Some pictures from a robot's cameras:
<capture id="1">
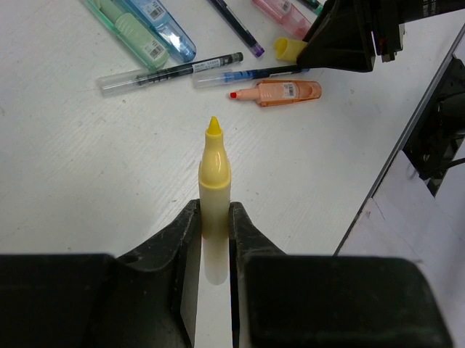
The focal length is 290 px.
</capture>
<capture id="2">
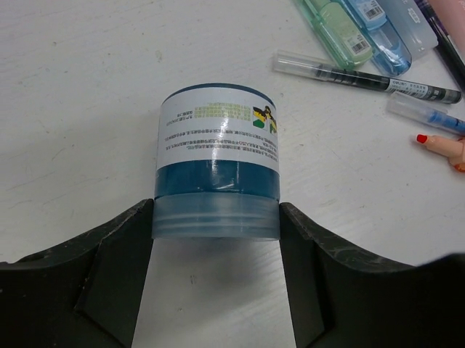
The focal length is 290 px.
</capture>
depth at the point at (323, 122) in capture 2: 202 millimeters.
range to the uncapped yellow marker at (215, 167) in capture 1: 119 millimeters.
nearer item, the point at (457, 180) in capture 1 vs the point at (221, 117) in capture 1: The point at (221, 117) in capture 1.
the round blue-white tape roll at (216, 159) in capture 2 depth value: 124 millimeters.
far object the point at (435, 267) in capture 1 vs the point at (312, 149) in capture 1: The point at (435, 267) in capture 1.
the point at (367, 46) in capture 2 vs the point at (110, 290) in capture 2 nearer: The point at (110, 290) in capture 2.
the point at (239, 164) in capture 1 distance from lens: 297 millimeters.
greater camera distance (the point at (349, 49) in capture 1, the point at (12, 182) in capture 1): The point at (349, 49) in capture 1.
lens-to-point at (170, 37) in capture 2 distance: 199 millimeters.
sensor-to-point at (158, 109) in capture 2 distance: 191 millimeters.
